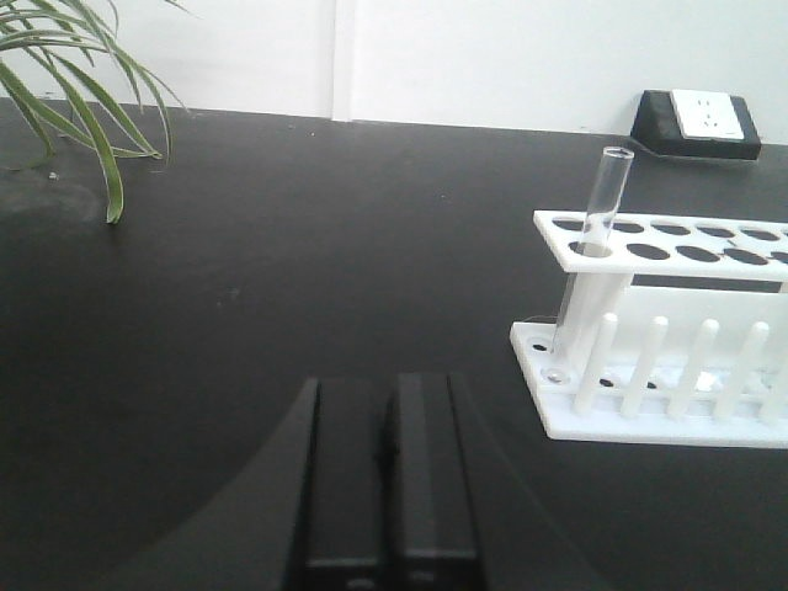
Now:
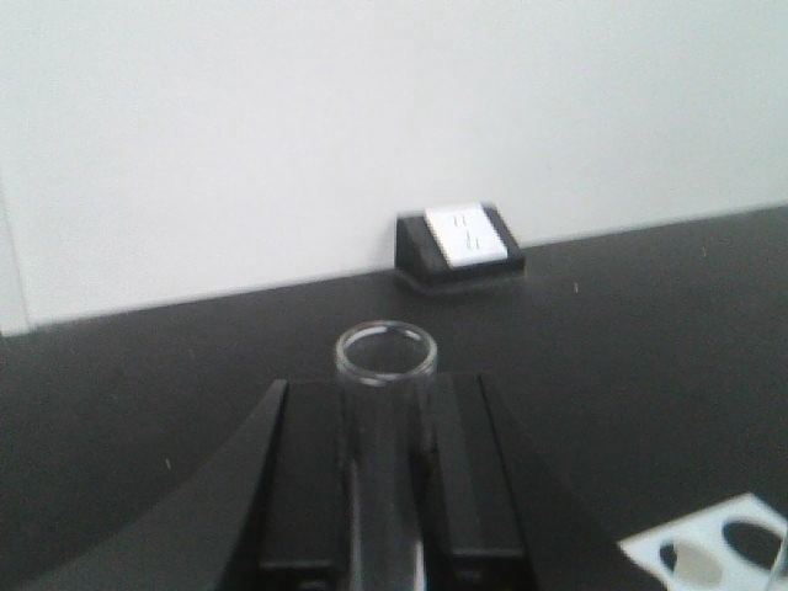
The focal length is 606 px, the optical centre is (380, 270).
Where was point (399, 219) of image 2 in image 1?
[645, 93]
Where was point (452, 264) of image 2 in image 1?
[686, 133]
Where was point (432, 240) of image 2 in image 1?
[672, 112]
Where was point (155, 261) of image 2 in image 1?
[440, 88]
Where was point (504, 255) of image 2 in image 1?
[740, 136]
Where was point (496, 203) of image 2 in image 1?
[743, 95]
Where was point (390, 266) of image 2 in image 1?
[627, 133]
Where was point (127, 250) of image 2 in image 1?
[423, 75]
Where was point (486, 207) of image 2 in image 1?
[733, 96]
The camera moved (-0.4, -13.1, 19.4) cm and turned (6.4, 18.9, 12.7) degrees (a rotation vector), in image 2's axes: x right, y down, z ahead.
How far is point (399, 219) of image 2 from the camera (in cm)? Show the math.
Same point in image 1: (645, 93)
Lens distortion: small
With the camera's turn undone = (645, 93) rotated by (-6.4, -18.9, -12.7) degrees = (395, 147)
Shift in y = 147 - 219 = -72 px
Pixels from centre = 147 - 270 = -123 px
Depth = (focal length · move down - pixels from centre · move ahead) / shift = (606 · (-13.1) - (-123) · 19.4) / (-72) = (-7938.6 - (-2386.2)) / (-72) = -5552.4 / (-72) = 77.1 cm
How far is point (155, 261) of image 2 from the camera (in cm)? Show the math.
Same point in image 1: (440, 88)
Lens distortion: small
With the camera's turn undone = (440, 88) rotated by (-6.4, -18.9, -12.7) degrees = (205, 169)
Shift in y = 169 - 261 = -92 px
Pixels from centre = 169 - 270 = -101 px
Depth = (focal length · move down - pixels from centre · move ahead) / shift = (606 · (-13.1) - (-101) · 19.4) / (-92) = (-7938.6 - (-1959.4)) / (-92) = -5979.2 / (-92) = 65.0 cm
